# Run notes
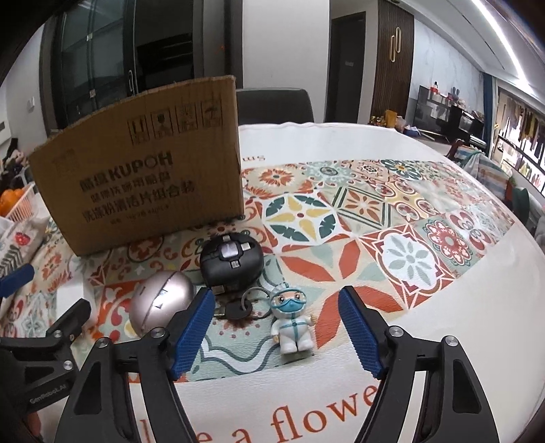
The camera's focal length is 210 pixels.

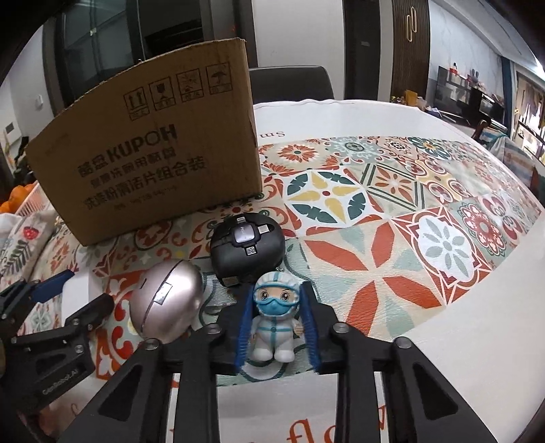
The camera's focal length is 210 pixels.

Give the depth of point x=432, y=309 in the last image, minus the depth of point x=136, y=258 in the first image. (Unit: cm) -7.3 cm
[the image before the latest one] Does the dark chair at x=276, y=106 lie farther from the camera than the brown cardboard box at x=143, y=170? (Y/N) Y
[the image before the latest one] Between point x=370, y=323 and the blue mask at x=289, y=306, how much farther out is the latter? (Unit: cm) about 5.3 cm
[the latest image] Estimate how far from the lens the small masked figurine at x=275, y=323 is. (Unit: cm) about 10.3 cm
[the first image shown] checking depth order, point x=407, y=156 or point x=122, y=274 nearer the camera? point x=122, y=274
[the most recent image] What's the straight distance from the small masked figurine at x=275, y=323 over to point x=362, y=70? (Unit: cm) about 349.1 cm
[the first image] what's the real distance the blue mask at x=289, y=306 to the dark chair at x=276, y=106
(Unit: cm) about 74.5 cm
